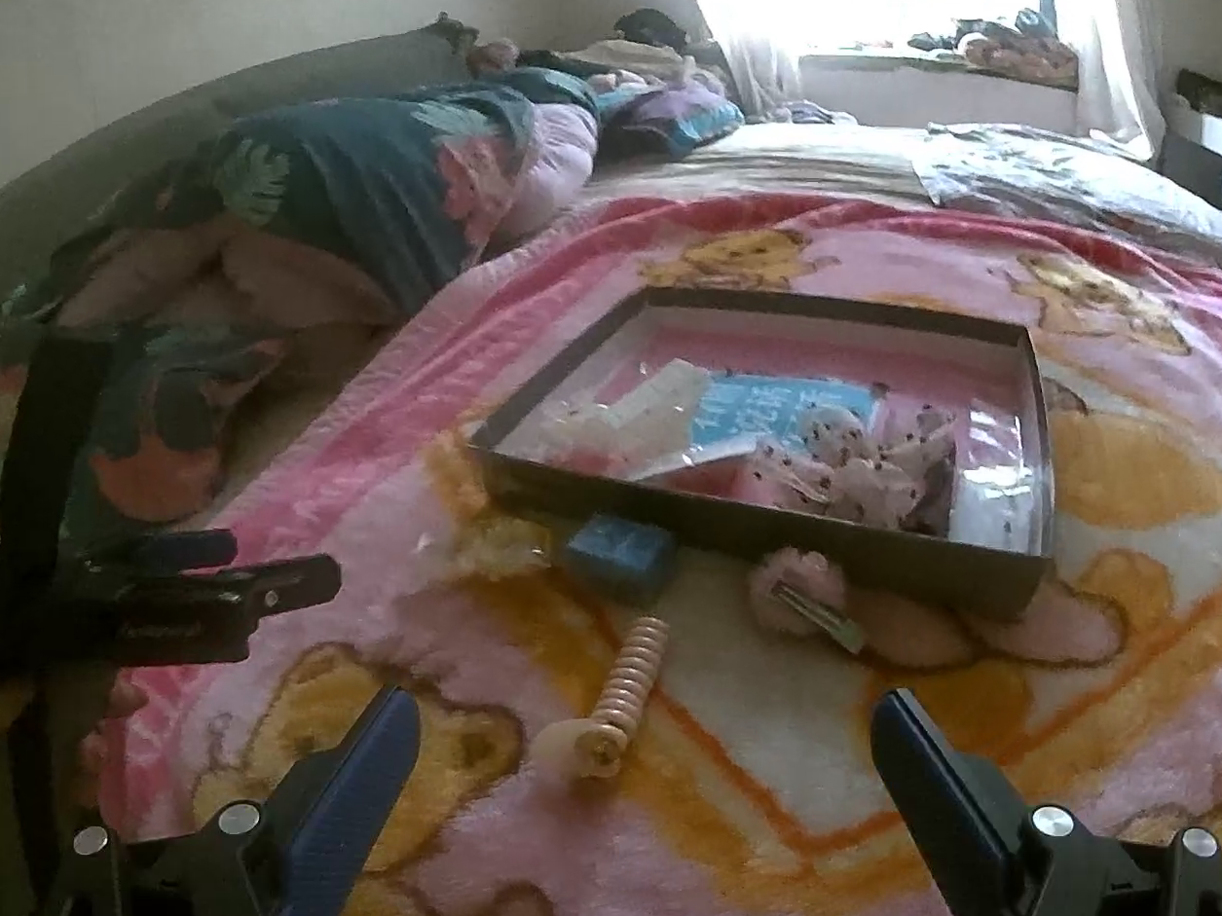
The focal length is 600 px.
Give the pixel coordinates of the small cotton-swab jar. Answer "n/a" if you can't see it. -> n/a
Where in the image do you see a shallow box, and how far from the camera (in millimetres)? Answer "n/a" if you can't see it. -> column 554, row 479, 301 millimetres
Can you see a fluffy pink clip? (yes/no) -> yes
